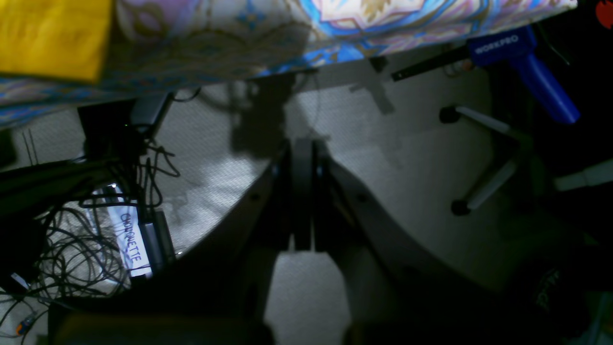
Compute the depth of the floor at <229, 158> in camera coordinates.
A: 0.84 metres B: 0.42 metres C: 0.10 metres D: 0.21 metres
A: 0.84 metres
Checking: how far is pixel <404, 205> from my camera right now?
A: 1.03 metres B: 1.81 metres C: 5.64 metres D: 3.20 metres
A: 1.03 metres
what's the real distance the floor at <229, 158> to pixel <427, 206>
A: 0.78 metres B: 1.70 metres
A: 0.78 metres
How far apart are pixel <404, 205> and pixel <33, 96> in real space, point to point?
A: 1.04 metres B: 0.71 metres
A: 1.04 metres
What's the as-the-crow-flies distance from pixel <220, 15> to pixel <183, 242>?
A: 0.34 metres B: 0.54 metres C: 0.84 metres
C: 0.84 metres
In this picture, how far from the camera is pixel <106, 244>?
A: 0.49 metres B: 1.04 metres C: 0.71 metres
C: 0.71 metres
